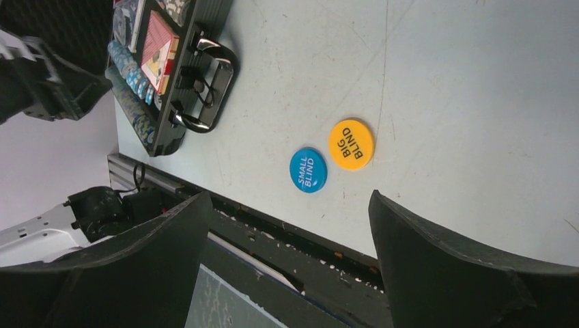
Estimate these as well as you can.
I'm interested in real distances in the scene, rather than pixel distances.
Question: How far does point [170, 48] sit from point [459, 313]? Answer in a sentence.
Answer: Measured in 3D, the distance from point [459, 313] to point [170, 48] is 0.416 metres.

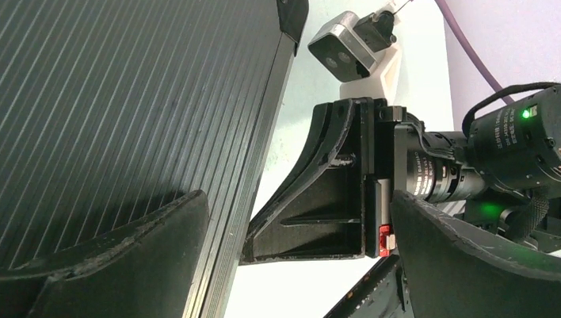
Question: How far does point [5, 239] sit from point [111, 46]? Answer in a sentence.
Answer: Measured in 3D, the distance from point [111, 46] to point [5, 239] is 0.070 metres.

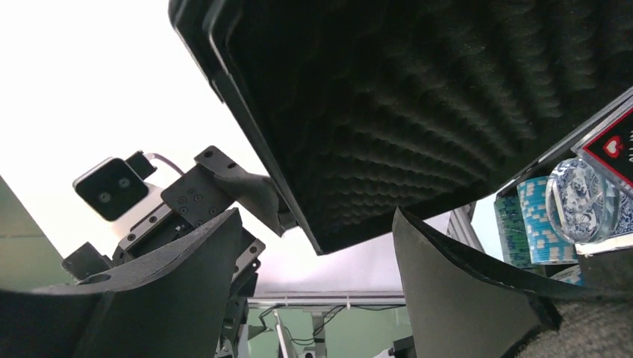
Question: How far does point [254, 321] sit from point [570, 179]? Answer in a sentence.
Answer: Measured in 3D, the distance from point [570, 179] to point [254, 321] is 0.878 metres.

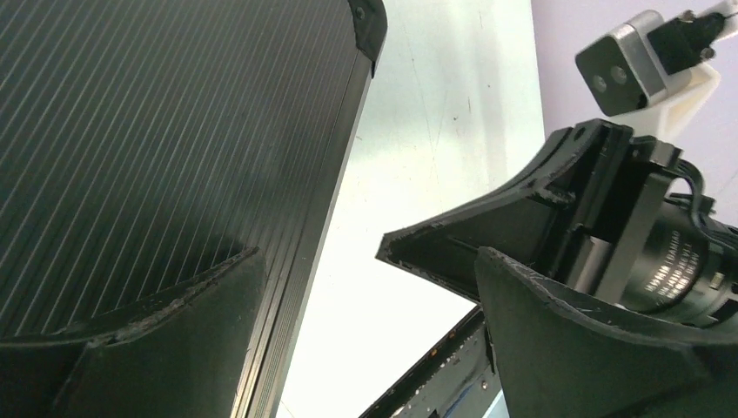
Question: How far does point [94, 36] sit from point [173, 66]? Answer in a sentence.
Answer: Measured in 3D, the distance from point [173, 66] to point [94, 36] is 0.023 metres.

